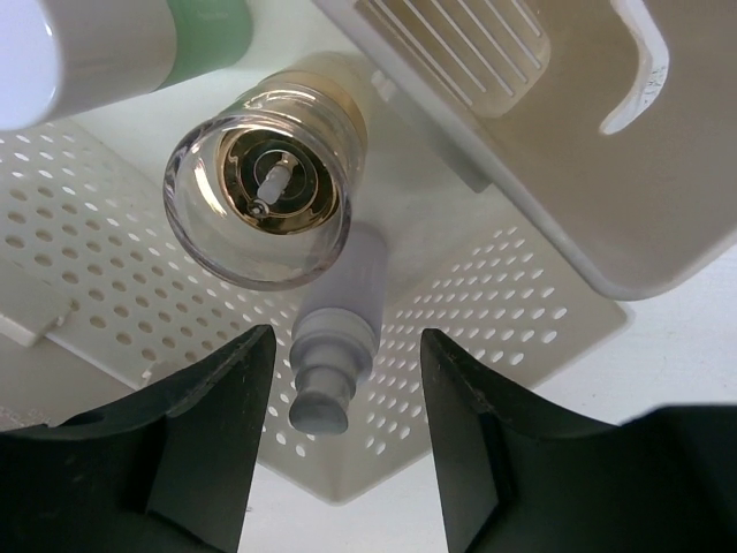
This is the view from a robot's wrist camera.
(1) Tell me the distance between the grey-lilac bottle at (346, 311) and the gold bottle at (259, 190). Tell me briefly.
Solution: Around 0.061 metres, point to point.
(2) Tell me the distance between the point at (511, 187) and the organizer box at (81, 242). Tell me briefly.
Solution: Around 0.149 metres, point to point.
(3) Tell me the distance between the point at (100, 149) and the point at (556, 416). Tell me briefly.
Solution: Around 0.203 metres, point to point.
(4) Tell me the distance between the point at (717, 189) and the point at (430, 411). Tell me briefly.
Solution: Around 0.090 metres, point to point.
(5) Tell me the distance between the point at (448, 180) and the point at (713, 327). Tell me briefly.
Solution: Around 0.164 metres, point to point.
(6) Along the optical axis, what's the offset from the gold bottle at (259, 190) to the organizer box at (81, 242)? Tell me briefly.
Solution: It's 0.058 metres farther away.
